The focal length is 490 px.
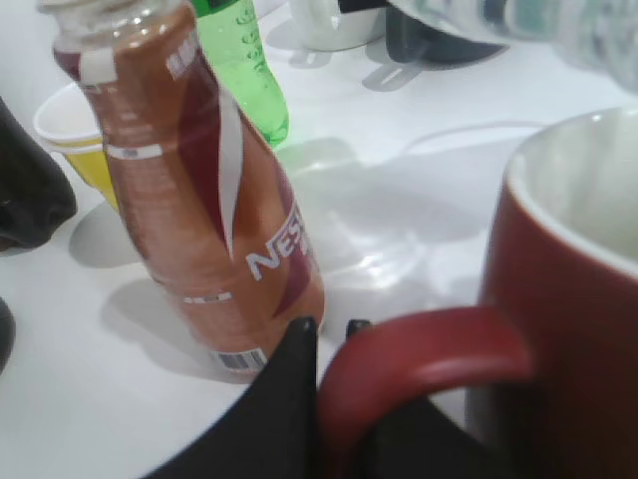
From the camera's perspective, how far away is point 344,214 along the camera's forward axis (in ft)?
0.84

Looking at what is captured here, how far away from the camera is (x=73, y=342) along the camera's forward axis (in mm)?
231

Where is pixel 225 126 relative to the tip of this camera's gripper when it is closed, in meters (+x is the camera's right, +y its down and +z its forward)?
(-0.029, -0.063, 0.020)

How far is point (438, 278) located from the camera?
0.690ft

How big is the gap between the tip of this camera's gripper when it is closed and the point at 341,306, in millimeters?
91

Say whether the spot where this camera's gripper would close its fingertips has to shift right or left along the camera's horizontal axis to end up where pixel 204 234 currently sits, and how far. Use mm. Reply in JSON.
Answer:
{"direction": "left", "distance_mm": 37}

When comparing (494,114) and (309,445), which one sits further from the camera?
(494,114)

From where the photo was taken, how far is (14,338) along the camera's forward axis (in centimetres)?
24.0

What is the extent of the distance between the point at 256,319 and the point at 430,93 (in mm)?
219

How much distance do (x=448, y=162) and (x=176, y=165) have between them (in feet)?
0.57

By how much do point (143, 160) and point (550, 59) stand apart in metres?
0.29

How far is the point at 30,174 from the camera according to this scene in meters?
0.28

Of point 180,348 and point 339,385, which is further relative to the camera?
point 180,348

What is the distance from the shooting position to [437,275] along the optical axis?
21.2cm

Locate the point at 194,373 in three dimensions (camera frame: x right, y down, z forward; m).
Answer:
(-0.051, 0.063, 0.203)

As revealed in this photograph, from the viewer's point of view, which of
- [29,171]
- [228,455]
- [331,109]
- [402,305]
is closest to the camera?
[228,455]

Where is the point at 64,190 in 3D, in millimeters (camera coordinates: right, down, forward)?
(-156, -20, 303)

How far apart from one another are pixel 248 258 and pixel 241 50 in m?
0.17

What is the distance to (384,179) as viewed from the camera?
0.27 meters

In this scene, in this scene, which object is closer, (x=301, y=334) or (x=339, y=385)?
(x=339, y=385)

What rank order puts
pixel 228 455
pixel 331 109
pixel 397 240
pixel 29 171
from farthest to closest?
pixel 331 109 > pixel 29 171 > pixel 397 240 > pixel 228 455

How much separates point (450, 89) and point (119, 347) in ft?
0.82

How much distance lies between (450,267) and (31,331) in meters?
0.20

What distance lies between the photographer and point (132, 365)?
214 mm

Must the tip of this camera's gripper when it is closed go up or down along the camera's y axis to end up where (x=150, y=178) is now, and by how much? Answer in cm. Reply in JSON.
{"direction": "up", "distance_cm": 4.7}

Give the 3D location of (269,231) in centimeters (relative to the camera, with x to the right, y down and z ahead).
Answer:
(-1.6, 0.3, 15.6)

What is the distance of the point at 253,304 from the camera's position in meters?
0.16
